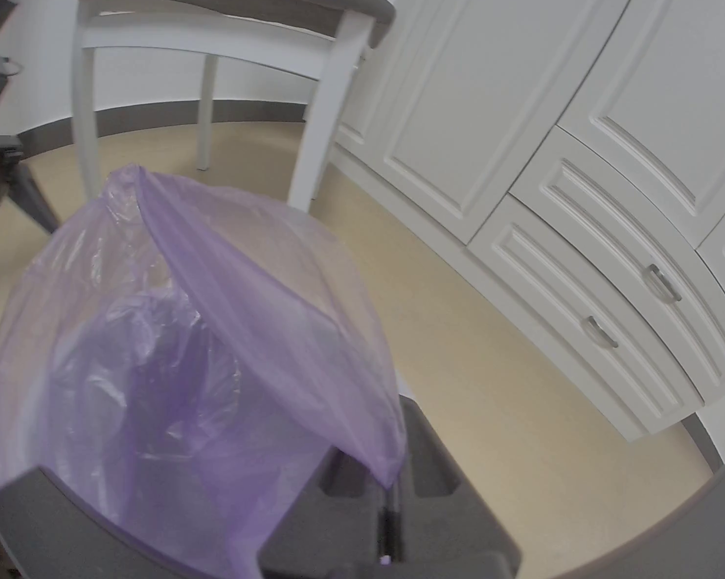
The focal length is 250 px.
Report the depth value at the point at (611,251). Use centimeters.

~37.5 centimeters

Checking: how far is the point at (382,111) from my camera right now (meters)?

~0.629 meters

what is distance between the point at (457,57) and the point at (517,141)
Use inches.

~10.1 inches

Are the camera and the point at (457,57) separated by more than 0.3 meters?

yep

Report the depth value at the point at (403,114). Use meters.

~0.591 meters

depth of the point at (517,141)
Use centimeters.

~43.4 centimeters

